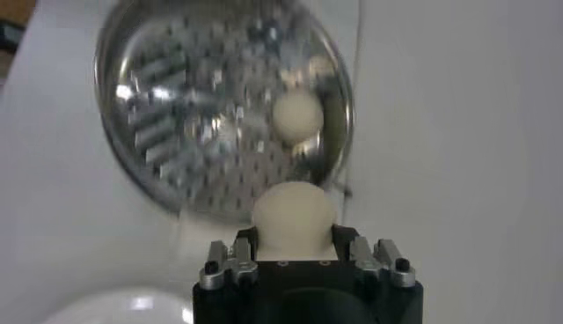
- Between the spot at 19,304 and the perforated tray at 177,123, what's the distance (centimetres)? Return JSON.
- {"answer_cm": 31.1}
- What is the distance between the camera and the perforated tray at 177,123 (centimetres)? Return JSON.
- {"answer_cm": 34.9}
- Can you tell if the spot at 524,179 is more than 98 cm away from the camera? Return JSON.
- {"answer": false}
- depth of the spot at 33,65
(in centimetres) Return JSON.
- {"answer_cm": 42.1}
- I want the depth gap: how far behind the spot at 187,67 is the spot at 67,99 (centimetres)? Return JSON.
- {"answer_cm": 6.4}
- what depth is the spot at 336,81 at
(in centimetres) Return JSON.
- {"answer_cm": 41.1}
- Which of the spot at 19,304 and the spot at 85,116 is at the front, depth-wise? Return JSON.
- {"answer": "spot at 19,304"}
